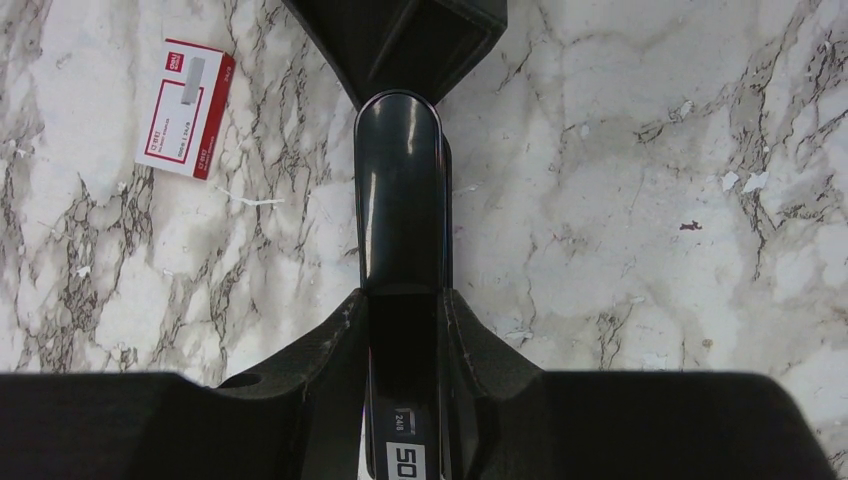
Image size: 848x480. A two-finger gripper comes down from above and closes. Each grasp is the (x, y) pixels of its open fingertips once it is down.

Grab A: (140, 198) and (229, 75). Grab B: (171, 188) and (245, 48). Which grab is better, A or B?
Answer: B

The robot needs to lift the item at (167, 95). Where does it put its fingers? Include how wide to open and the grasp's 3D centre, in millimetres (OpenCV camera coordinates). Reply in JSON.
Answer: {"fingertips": [[144, 101], [237, 121]], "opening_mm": 61, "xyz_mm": [-133, -75, 240]}

